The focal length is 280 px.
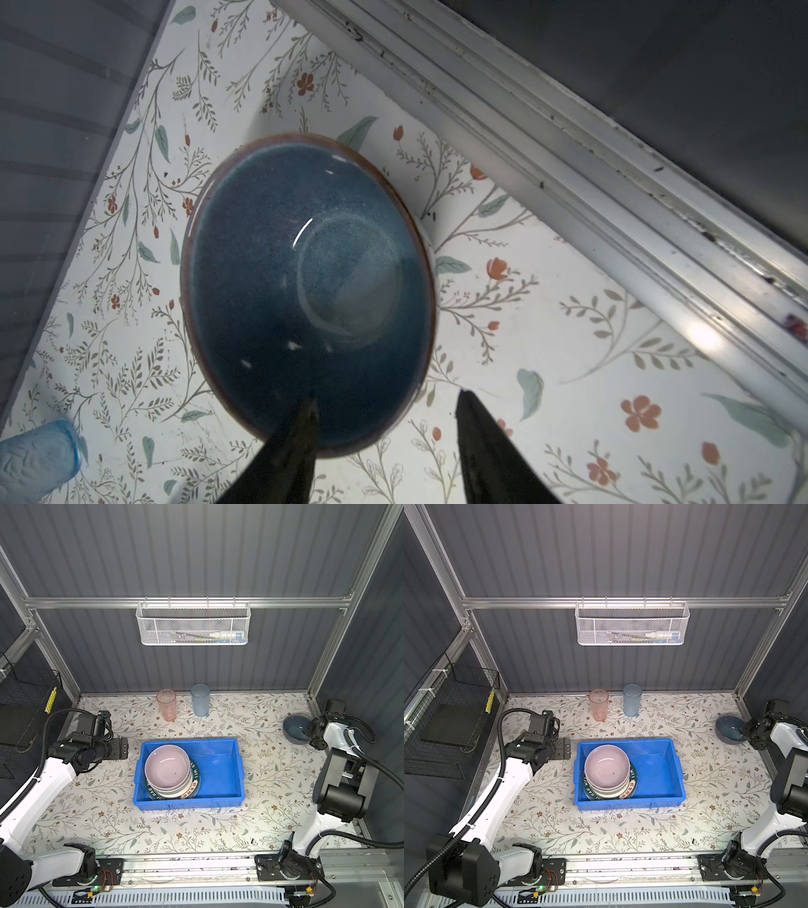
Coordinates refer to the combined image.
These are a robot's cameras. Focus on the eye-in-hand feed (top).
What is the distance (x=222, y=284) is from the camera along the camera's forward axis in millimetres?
170

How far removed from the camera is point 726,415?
0.129 meters

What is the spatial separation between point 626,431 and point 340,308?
16.8 cm

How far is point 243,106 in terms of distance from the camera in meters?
0.220

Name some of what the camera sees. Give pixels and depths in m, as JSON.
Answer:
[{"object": "aluminium frame rail", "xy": [613, 182], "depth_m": 0.165}, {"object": "dark-blue bowl", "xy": [306, 284], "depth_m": 0.200}]

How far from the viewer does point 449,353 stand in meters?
0.173

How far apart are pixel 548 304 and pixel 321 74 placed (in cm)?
19.7

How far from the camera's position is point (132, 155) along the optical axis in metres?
0.269

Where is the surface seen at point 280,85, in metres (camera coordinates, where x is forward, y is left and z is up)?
(0.207, 0.080, 0.110)

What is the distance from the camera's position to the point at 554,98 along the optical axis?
0.587 feet

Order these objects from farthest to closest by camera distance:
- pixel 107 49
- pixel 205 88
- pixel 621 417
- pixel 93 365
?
1. pixel 93 365
2. pixel 107 49
3. pixel 205 88
4. pixel 621 417

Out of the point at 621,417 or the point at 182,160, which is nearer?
the point at 621,417

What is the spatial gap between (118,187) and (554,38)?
1.248ft

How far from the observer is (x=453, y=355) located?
0.172m

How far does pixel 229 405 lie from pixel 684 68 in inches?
9.92

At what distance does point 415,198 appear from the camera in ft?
0.578

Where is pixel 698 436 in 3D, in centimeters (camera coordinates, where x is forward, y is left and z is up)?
(13.3, -14.5, -8.4)

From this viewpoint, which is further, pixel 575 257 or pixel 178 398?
pixel 178 398
